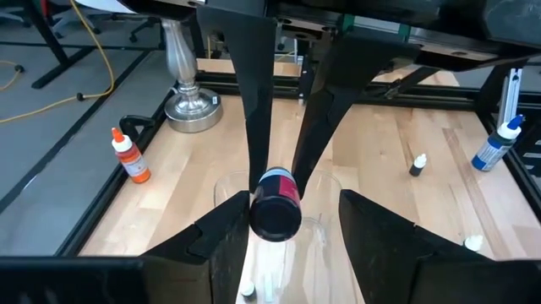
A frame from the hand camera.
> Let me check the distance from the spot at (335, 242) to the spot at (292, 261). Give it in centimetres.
7.3 cm
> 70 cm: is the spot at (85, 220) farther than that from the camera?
nope
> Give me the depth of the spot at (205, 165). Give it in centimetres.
53.8 cm
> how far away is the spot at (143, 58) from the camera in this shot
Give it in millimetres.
2778 mm
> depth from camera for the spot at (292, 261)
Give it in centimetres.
40.2 cm
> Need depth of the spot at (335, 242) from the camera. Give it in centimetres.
42.0 cm
